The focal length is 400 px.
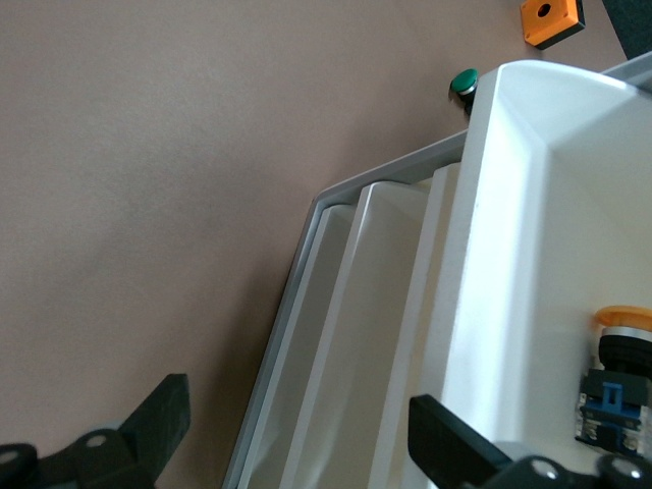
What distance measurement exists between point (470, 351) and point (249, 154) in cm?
26.7

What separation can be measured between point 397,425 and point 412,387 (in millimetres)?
21

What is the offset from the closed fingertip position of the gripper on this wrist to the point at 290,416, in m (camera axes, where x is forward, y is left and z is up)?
(0.151, 0.020, -0.072)

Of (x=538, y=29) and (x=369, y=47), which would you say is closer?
(x=369, y=47)

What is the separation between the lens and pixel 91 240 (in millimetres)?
273

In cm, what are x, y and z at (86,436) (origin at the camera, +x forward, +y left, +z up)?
(10.7, 6.6, -5.1)

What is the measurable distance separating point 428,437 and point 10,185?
0.285 metres

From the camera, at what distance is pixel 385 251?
1.034 ft

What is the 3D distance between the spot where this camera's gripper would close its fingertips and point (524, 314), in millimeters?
111

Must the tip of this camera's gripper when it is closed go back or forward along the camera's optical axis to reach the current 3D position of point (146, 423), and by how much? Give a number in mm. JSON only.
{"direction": "back", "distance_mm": 46}

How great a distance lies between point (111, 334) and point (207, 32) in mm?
265

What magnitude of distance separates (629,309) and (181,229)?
0.974 ft

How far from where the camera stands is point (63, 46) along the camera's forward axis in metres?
0.278

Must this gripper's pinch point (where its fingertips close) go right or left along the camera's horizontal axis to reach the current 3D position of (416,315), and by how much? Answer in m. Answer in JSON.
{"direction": "right", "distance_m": 0.061}

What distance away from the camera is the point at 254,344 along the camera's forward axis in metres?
0.335

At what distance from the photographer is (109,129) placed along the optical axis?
289 mm

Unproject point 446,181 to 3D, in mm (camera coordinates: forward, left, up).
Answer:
(262, -78, 45)

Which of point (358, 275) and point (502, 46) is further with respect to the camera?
point (502, 46)

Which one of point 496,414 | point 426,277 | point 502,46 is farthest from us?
point 502,46

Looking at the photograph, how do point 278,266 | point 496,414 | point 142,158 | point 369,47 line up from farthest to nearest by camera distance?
1. point 369,47
2. point 278,266
3. point 142,158
4. point 496,414

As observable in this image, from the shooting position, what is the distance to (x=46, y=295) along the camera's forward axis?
254 mm

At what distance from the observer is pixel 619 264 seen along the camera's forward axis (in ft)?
0.816

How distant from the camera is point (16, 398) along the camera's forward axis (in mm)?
239

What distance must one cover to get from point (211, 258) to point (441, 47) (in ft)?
1.494

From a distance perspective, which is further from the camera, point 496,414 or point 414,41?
point 414,41

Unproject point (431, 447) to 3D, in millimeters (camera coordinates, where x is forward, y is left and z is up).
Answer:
(127, -33, -64)

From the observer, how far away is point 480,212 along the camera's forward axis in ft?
0.566
